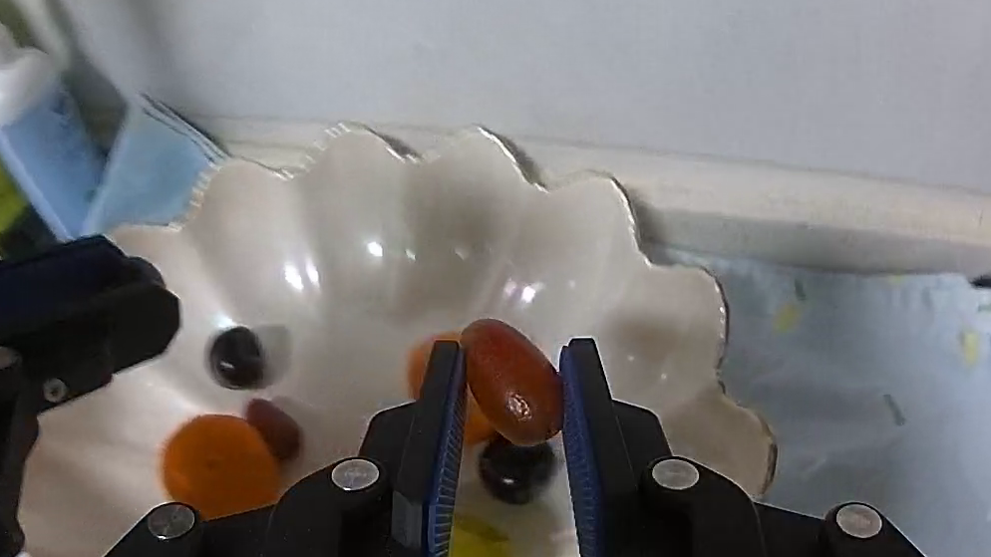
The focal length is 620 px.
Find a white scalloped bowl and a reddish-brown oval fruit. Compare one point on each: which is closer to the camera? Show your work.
White scalloped bowl: at (373, 250), depth ≈ 28.3 cm
Reddish-brown oval fruit: at (511, 380), depth ≈ 11.6 cm
Depths: 11.6 < 28.3
Answer: reddish-brown oval fruit
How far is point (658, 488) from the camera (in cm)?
7.5
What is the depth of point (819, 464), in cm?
21.1
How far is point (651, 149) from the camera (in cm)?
27.4
